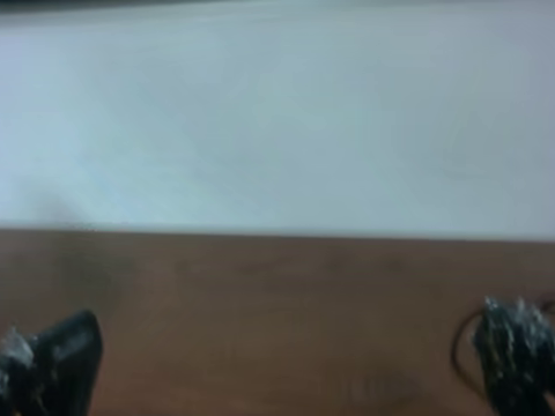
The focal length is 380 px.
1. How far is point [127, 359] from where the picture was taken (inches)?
16.8 inches, roughly.
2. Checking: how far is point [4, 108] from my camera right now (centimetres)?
62.7 centimetres from the camera.
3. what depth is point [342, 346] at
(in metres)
Close to 0.434 metres.
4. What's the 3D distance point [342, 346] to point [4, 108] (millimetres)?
Around 660 millimetres.
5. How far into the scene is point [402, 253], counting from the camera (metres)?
Somewhere near 0.591 metres.
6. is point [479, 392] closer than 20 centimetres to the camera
No.
